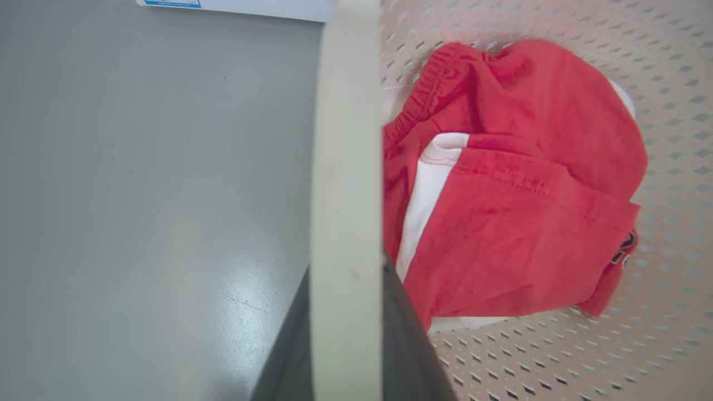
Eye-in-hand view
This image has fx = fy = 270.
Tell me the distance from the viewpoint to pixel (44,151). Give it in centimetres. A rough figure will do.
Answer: 18 centimetres from the camera.
